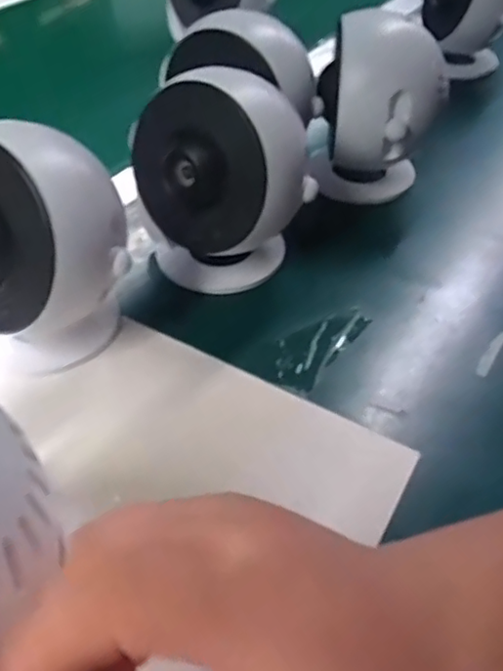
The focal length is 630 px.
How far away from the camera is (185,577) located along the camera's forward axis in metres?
0.136

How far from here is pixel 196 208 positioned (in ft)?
1.283

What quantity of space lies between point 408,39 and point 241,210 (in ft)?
0.572

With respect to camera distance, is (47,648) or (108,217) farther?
(108,217)

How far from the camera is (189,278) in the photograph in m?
0.439

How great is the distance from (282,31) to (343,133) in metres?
0.083

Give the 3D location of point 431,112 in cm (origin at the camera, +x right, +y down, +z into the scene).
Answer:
(13.0, -16.1, 44.8)

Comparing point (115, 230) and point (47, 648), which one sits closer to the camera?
point (47, 648)

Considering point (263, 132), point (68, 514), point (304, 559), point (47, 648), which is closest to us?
point (47, 648)

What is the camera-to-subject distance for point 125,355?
39.2 centimetres

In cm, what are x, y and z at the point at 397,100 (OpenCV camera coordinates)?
(10.2, -16.6, 43.6)

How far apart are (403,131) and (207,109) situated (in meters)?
0.158

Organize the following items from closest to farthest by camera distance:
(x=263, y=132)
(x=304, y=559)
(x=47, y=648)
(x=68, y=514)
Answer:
(x=47, y=648) → (x=304, y=559) → (x=68, y=514) → (x=263, y=132)

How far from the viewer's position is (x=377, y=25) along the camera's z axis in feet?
1.402

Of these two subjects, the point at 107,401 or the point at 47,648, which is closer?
the point at 47,648

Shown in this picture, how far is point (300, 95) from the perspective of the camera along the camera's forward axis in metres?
0.451

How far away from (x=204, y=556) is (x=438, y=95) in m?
0.400

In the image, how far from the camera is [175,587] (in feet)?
0.439

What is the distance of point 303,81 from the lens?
0.449 meters

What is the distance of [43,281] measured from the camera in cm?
32.1

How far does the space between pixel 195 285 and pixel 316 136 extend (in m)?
0.179

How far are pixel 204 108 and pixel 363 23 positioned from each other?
151mm

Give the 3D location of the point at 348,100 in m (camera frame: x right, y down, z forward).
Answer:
(0.069, -0.168, 0.442)
